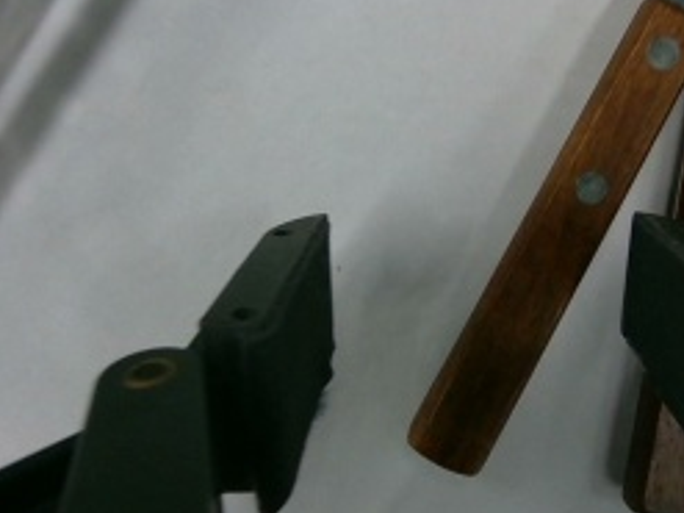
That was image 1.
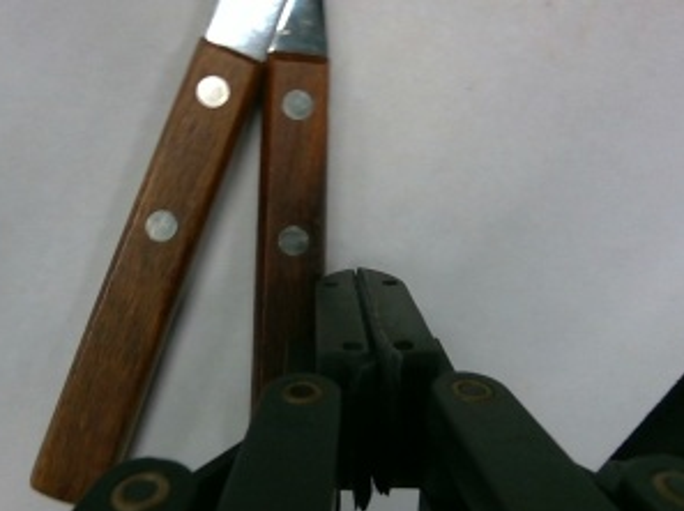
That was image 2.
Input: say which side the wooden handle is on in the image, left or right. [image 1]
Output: Right
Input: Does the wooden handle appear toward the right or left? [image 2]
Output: Left
